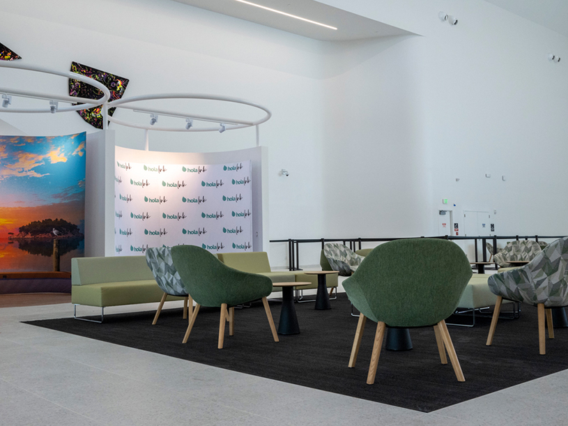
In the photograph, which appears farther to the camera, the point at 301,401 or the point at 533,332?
the point at 533,332

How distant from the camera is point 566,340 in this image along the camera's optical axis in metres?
3.66

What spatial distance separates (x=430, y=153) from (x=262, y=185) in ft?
21.1

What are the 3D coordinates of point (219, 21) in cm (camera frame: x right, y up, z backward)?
(-157, 470, -1366)

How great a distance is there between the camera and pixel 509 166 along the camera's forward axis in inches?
652

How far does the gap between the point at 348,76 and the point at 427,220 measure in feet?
14.8

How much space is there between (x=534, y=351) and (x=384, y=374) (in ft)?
3.70

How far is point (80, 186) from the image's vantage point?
8264 mm

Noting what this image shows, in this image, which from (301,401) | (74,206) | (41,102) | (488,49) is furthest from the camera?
(488,49)

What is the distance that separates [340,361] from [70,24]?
10.8m

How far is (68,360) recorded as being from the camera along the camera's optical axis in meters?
3.40

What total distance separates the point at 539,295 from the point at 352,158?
38.9ft

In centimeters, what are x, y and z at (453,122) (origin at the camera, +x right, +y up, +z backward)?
(461, 246, -1500)

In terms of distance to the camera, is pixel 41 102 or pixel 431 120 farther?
pixel 431 120

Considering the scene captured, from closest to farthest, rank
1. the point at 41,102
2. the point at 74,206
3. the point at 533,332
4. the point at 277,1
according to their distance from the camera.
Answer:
the point at 533,332 → the point at 74,206 → the point at 41,102 → the point at 277,1

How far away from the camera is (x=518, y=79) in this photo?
17.0 metres

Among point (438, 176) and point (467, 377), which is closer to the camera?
point (467, 377)

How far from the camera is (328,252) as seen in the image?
22.8ft

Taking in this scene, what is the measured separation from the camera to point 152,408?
2319 mm

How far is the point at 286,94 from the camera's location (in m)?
14.6

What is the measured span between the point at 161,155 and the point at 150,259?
4.93 m

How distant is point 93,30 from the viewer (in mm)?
11897

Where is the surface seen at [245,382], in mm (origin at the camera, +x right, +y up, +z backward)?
(-189, -840, -2759)
